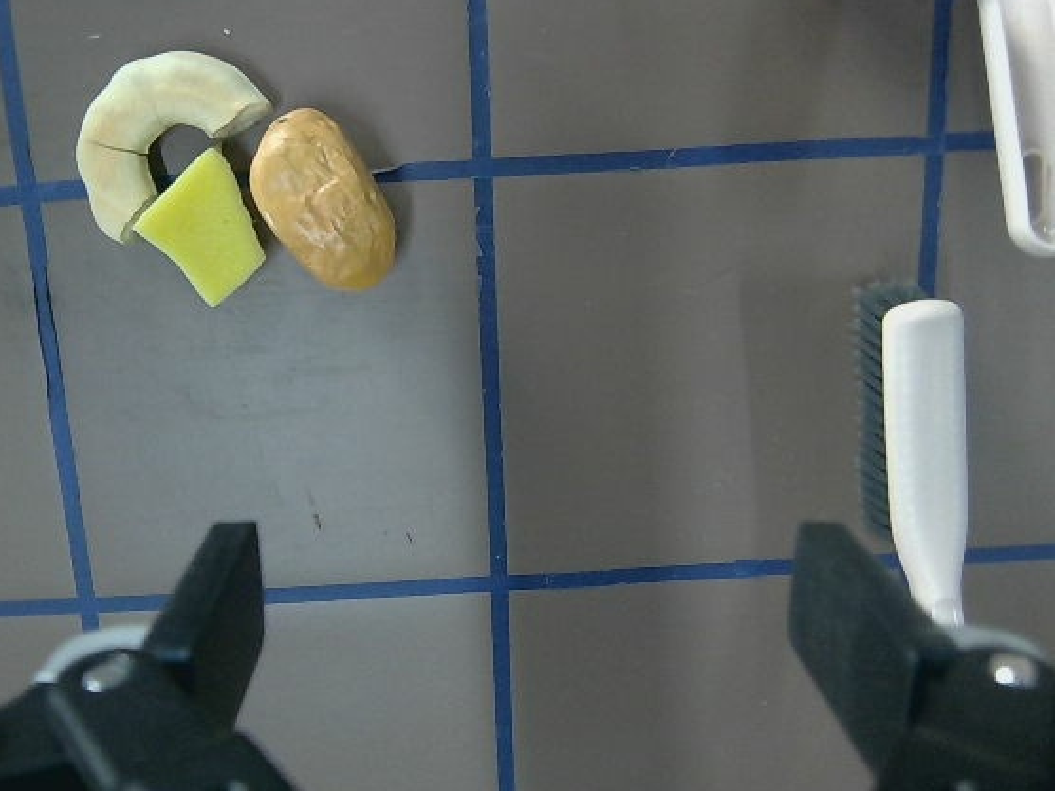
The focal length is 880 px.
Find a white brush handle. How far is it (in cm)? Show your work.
Pixel: (923, 332)
Edge pixels: (886, 463), (964, 461)
Size in pixels = sqrt((964 - 886)^2 + (463 - 461)^2) = 78 px
Physical size ≈ 3.7 cm
Distance from the camera = focal length * physical size / size in pixels = 880 * 3.7 / 78 = 41.7 cm
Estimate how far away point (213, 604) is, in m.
0.12
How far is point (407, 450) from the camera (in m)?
0.48
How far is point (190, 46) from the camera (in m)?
0.45
